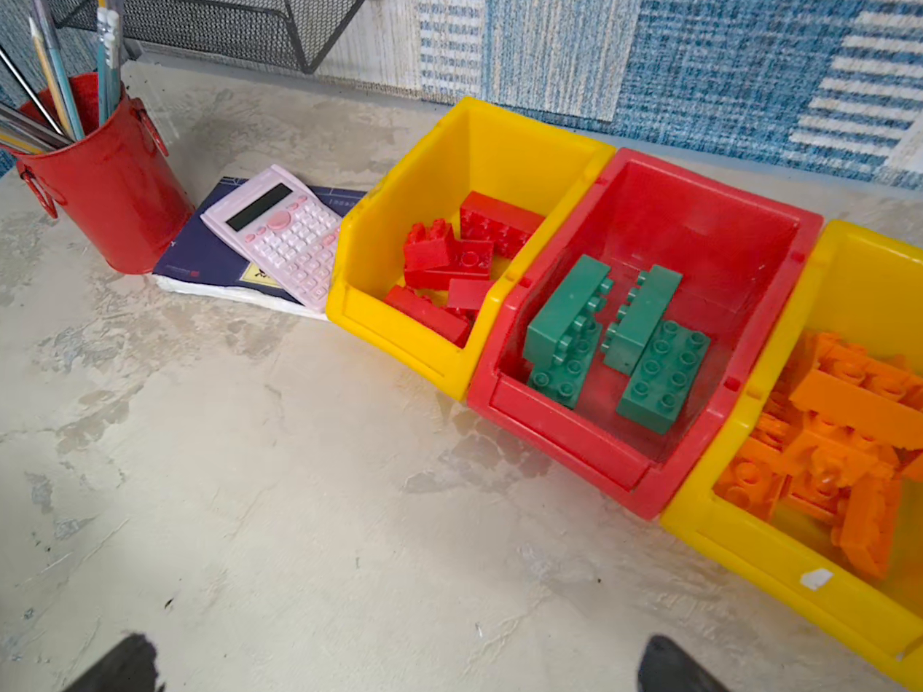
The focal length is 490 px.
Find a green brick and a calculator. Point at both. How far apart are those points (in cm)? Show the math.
Green brick: at (660, 386), depth: about 29.9 cm
Calculator: at (271, 218), depth: about 40.9 cm
Offset in the image plane: about 29.6 cm
Depth offset = 40.9 - 29.9 = 11.0 cm
Straight-line distance = sqrt(offset in the image plane^2 + depth offset^2) = sqrt(29.6^2 + 11.0^2) = 31.6 cm
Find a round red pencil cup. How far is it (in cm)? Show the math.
Location: (106, 179)
Edges: (73, 220), (153, 124)
Size in the image = sqrt((153 - 73)^2 + (220 - 124)^2) = 125 px
Real size: about 9.5 cm
Depth = focal length * real size / size in the image = 490 * 9.5 / 125 = 37.2 cm
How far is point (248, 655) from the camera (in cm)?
28.2
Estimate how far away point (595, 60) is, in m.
0.43
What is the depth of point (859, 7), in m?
0.33
